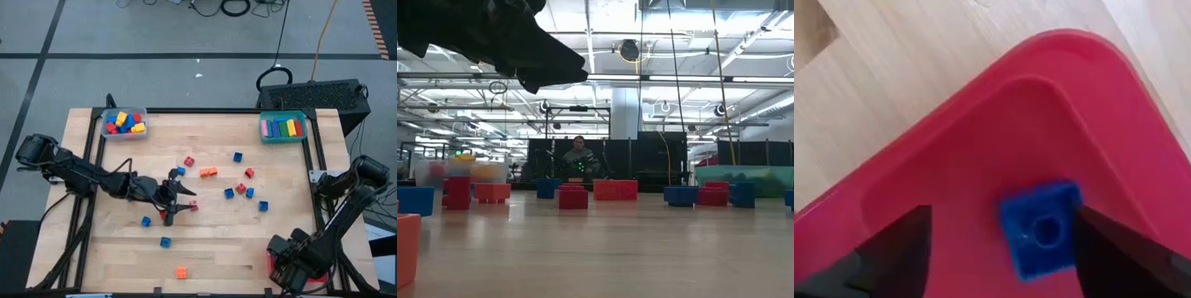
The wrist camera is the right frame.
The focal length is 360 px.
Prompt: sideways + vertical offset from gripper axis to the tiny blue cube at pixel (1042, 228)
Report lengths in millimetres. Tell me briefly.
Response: 19 millimetres to the right and 21 millimetres down.

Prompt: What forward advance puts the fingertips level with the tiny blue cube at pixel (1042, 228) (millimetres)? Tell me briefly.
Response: Roughly 27 millimetres ahead of the tips.

